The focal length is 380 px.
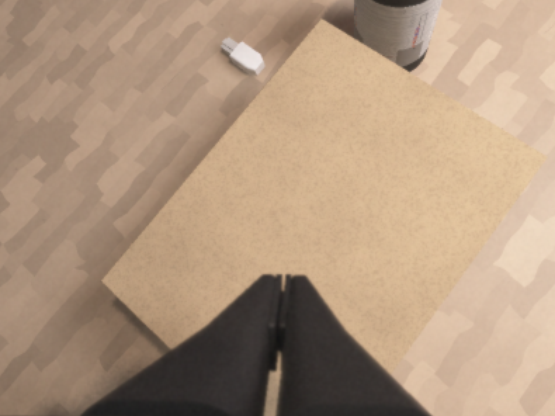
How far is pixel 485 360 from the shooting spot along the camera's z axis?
26.3cm

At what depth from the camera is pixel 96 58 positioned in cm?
38.4

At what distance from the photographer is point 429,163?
0.203 m

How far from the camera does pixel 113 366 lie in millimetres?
320

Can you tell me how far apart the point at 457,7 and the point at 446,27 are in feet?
0.072

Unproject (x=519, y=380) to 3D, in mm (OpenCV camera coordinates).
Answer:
(170, 121, 256)

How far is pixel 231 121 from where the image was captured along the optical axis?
13.44 inches

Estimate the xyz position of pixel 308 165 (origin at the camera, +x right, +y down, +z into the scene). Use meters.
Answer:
(0.019, -0.025, 0.217)

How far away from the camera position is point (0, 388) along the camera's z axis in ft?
1.102

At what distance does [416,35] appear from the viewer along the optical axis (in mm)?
267

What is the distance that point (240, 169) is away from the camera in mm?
225
